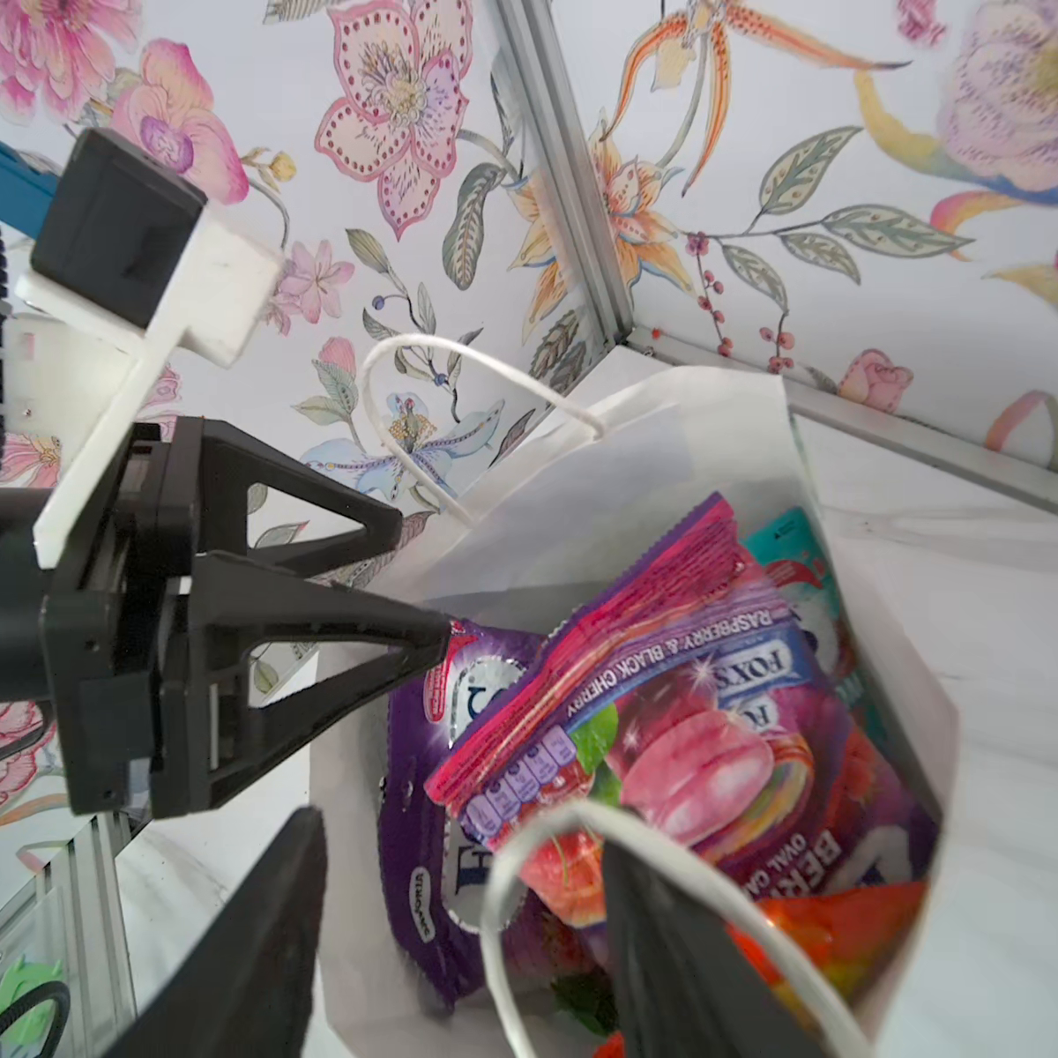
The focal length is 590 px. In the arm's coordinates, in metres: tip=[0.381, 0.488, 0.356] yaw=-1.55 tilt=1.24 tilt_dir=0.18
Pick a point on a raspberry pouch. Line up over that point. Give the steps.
Raspberry pouch: at (667, 724)
Spot straight below the gripper: (710, 1003)
Gap right in the picture ≈ 0.028 m, ignoring height (the point only appears left of the landing spot because of the viewpoint)
Gap up in the picture ≈ 0.055 m
Picture right, in the arm's axes = (cos(yaw), sin(yaw)) = (cos(-1.55), sin(-1.55)) = (0.021, -1.000)
Picture up, in the arm's axes = (-sin(yaw), cos(yaw)) = (1.000, 0.021)
Move = gap right × picture right + gap up × picture up = 0.028 × (0.021, -1.000) + 0.055 × (1.000, 0.021) = (0.056, -0.027) m
Target = tip + move = (0.381, 0.488) + (0.056, -0.027) = (0.437, 0.461) m
Length of the move = √(0.056² + (-0.027)²) = 0.062 m
Lined up to begin with (within 0.02 m)? 0.062 ≥ 0.02, so no
